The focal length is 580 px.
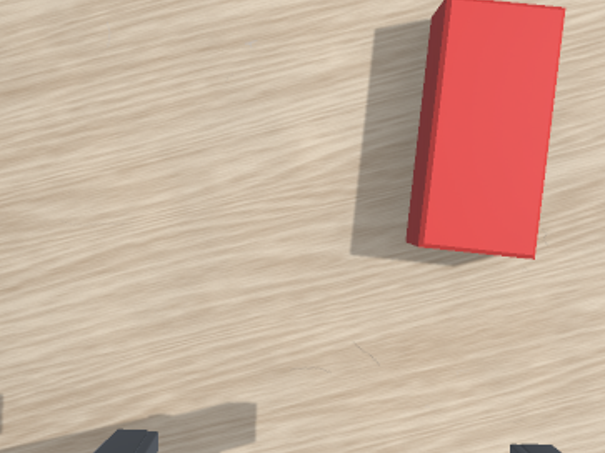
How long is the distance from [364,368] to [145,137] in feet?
0.375

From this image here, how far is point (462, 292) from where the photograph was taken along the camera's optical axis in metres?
0.208

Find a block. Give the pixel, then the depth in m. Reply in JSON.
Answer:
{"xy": [485, 127], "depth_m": 0.182}

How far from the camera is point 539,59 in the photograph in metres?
0.181

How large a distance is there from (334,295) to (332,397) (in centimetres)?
3.7

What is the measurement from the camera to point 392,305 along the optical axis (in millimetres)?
208

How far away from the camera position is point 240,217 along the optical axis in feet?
0.676

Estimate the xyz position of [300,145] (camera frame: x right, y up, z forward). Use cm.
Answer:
(-0.1, 2.9, 20.5)

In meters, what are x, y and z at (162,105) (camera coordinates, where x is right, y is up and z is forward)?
(-0.050, 0.043, 0.204)

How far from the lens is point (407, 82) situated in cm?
20.4

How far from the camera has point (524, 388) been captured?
210 millimetres

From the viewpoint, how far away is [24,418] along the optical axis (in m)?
0.209

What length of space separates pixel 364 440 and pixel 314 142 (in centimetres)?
10.9

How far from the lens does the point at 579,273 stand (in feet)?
0.684
